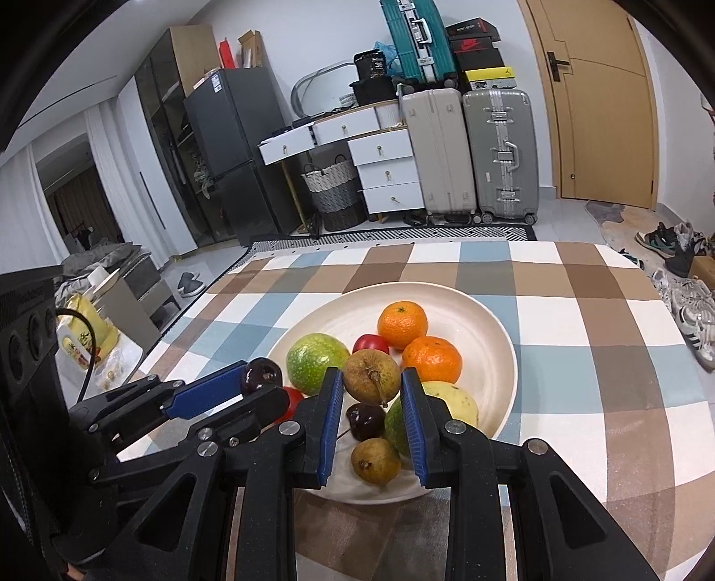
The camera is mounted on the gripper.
Q: Distance of the cream plate at (491, 339) from the lens? A rough figure will do. Don't use digits.
A: Nineteen centimetres
Q: Which is at less depth: point (283, 129) or point (165, 161)?
A: Point (283, 129)
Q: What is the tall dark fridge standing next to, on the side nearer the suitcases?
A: A white desk with drawers
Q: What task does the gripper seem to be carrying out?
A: It seems to be picking up or placing a small round brown fruit.
Q: checking depth order, point (291, 293) or the brown stemmed fruit at (371, 376) nearer the camera?
A: The brown stemmed fruit at (371, 376)
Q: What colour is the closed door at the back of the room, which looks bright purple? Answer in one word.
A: Tan
